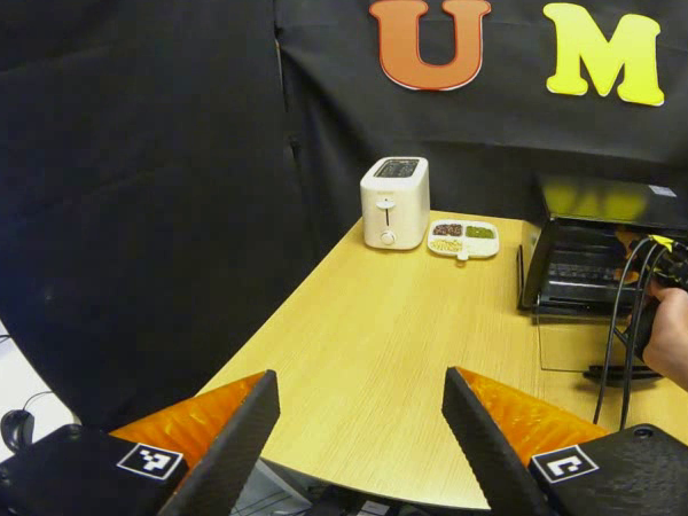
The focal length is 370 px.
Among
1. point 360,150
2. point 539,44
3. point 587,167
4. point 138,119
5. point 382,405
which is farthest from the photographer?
point 360,150

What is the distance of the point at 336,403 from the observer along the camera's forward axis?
40.3 centimetres

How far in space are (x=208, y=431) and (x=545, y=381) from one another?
42.0cm

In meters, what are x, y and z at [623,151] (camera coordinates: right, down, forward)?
(0.672, -0.277, 0.662)

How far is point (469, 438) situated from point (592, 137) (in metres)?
0.878

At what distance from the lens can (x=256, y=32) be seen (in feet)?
2.242

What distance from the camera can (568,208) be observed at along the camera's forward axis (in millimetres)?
422

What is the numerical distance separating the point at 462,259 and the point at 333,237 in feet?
1.681

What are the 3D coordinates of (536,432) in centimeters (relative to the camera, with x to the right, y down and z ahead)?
(5.7, 6.3, 9.0)

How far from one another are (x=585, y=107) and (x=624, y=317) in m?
0.573

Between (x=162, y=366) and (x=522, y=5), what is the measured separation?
1.257 meters

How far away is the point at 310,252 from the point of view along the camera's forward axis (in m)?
1.103

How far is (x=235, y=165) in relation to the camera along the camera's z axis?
782 millimetres

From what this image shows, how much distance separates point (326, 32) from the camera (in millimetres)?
740

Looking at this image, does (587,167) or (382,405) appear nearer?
(382,405)

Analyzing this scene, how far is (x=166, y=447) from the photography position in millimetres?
86

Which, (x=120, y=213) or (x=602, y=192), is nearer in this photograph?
(x=602, y=192)

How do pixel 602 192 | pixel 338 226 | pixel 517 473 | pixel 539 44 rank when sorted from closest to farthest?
1. pixel 517 473
2. pixel 602 192
3. pixel 539 44
4. pixel 338 226

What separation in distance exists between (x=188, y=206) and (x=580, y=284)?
73.5 cm

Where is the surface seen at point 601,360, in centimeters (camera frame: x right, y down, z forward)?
(33.8, 16.8, 38.7)

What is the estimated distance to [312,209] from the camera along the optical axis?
1043mm

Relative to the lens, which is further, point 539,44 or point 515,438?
point 539,44

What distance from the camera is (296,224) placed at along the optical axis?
1.011 meters
